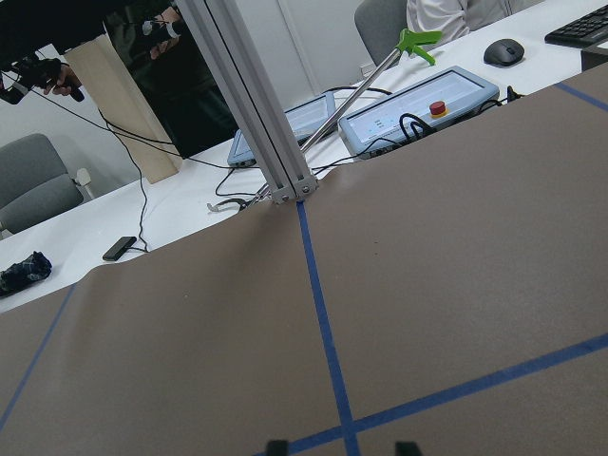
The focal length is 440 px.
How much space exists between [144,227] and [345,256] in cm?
70.1

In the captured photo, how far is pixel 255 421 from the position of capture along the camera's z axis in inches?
14.75

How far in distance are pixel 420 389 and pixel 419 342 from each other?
0.044m

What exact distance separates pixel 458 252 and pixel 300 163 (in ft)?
0.881

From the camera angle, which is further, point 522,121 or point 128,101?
point 128,101

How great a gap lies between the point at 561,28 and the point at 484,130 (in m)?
0.612

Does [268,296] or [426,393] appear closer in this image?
[426,393]

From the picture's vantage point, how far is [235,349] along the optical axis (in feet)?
1.490

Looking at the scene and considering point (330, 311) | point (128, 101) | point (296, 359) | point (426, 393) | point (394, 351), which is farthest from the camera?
point (128, 101)

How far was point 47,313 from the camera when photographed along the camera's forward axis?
2.216 feet

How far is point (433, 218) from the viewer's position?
19.45 inches

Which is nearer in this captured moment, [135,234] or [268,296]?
[268,296]

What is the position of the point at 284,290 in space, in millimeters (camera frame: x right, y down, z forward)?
(-22, 73, 498)

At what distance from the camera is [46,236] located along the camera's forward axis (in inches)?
50.70

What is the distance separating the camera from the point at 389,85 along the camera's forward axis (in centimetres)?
116.5

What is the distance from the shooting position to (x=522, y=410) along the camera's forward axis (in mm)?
297

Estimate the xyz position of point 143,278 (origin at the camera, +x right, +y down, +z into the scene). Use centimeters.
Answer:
(-23.6, 7.7, 64.4)

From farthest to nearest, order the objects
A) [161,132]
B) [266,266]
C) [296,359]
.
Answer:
[161,132], [266,266], [296,359]

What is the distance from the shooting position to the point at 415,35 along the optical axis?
1173 mm

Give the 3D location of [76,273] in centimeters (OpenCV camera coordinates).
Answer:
(-52.2, 10.7, 100.3)

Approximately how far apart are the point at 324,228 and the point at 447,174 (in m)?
0.170

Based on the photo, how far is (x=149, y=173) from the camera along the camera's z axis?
49.93 inches

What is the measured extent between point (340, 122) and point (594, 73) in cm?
52.7
